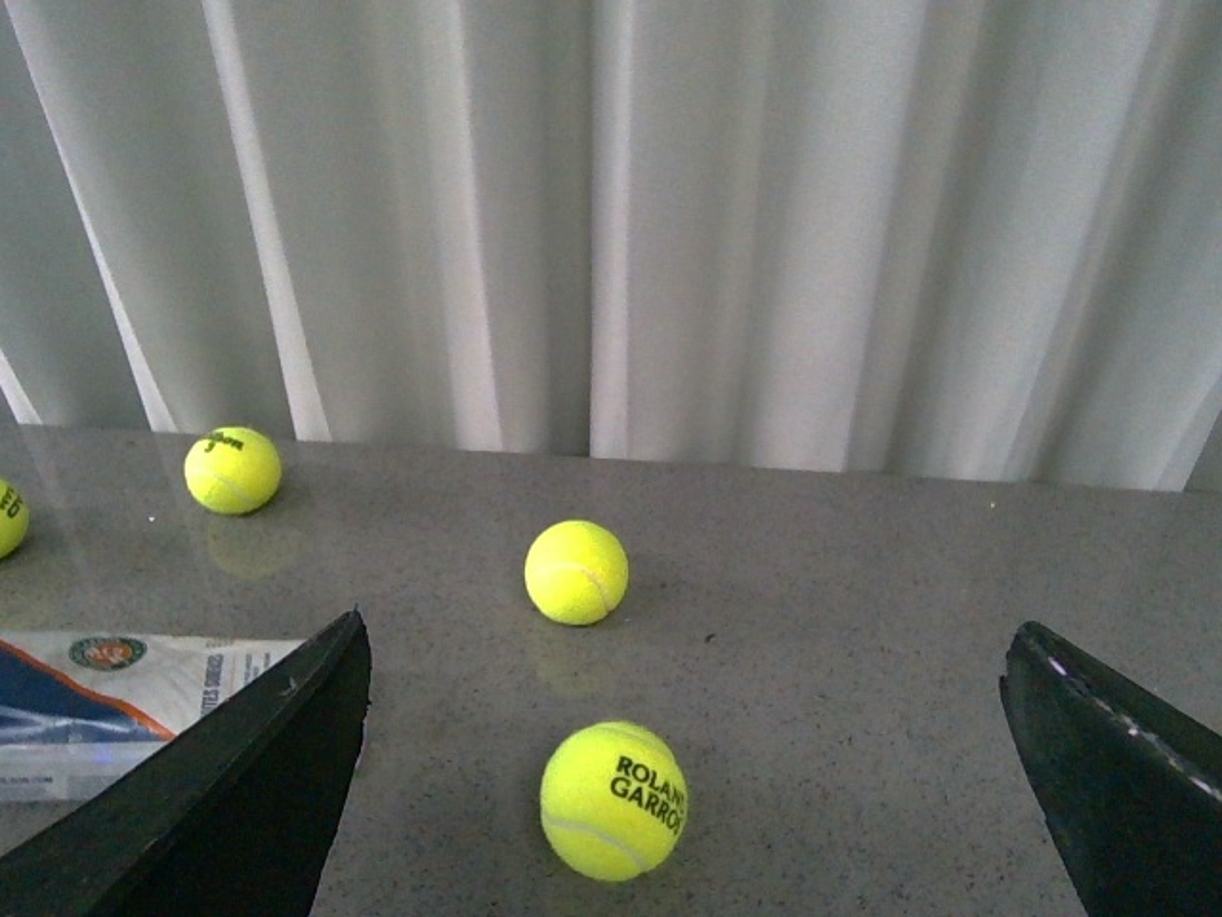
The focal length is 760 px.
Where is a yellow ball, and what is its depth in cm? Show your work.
Location: (613, 793)
Opposite edges: (541, 801), (688, 801)
Size in pixels = 688 − 541 = 147 px
Actual size ≈ 6.7 cm
Depth = focal length × actual size / size in pixels = 760 × 6.7 / 147 = 34.6 cm
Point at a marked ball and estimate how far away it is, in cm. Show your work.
Location: (231, 467)
Opposite edges: (231, 426), (231, 514)
Size in pixels = 514 − 426 = 88 px
Actual size ≈ 6.9 cm
Depth = focal length × actual size / size in pixels = 760 × 6.9 / 88 = 59.6 cm
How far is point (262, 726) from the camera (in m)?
0.076
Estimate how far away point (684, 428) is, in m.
0.702
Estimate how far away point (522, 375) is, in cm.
67.4
